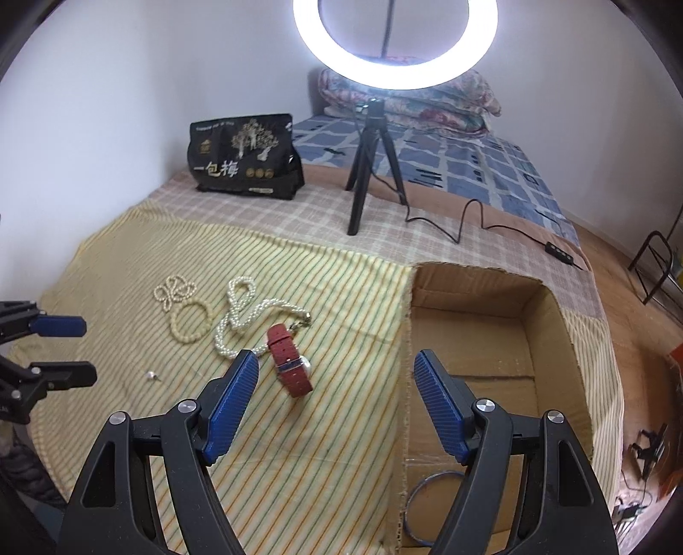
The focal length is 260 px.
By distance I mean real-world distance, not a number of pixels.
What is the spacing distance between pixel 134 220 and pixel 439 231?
566 mm

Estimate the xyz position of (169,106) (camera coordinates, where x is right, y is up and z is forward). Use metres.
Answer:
(-0.391, 0.416, 0.416)

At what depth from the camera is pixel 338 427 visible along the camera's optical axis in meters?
0.195

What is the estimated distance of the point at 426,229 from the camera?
0.385 metres

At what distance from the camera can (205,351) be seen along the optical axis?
23.9 centimetres

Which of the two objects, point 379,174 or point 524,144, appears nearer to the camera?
point 379,174

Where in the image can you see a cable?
(462, 215)

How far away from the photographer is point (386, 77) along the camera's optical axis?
0.251m

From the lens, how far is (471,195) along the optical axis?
0.514m

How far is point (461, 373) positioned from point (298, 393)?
151 mm

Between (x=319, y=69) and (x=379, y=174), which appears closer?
(x=379, y=174)

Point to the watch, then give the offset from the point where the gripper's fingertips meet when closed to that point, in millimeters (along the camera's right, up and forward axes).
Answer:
[290, 360], offset (-35, -20, 56)

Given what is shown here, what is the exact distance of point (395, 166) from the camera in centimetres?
37.8

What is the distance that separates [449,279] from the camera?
24.6 centimetres

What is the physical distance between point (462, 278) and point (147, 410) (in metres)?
0.345

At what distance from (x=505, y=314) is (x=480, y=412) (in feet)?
0.804

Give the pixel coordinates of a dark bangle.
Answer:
[429,501]

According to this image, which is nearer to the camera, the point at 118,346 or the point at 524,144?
the point at 118,346

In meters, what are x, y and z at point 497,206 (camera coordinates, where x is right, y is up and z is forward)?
(0.363, 0.174, 0.491)

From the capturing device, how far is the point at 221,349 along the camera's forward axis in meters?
0.235
